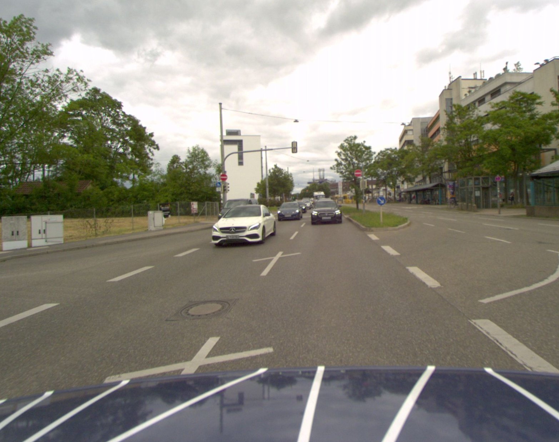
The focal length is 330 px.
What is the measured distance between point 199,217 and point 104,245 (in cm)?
1708

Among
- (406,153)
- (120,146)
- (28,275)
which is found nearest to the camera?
(28,275)

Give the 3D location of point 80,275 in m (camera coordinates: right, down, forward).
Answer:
(-4.90, 1.33, 9.10)

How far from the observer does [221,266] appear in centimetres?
878

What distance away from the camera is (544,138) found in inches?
1336

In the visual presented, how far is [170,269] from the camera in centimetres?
895

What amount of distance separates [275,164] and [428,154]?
30090mm

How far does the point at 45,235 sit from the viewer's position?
16.5 meters

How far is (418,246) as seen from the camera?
8875 millimetres

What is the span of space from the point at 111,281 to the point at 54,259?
665 centimetres

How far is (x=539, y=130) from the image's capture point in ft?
90.4

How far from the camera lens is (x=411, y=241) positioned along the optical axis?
9.80 m

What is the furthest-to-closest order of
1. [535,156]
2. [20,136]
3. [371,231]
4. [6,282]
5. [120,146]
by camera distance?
[120,146] > [535,156] > [20,136] > [371,231] > [6,282]

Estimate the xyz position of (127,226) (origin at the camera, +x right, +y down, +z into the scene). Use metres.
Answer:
(-9.90, 0.26, 23.49)

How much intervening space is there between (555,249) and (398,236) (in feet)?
14.6

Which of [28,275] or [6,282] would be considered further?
[28,275]

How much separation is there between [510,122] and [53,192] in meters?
48.0

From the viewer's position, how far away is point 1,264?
13.3m

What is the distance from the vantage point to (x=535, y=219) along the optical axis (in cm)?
1702

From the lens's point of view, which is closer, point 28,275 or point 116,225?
point 28,275

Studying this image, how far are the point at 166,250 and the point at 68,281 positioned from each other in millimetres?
4301

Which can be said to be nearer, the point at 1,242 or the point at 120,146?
the point at 1,242

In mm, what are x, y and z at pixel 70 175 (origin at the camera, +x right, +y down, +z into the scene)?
(-22280, -5045, 38737)
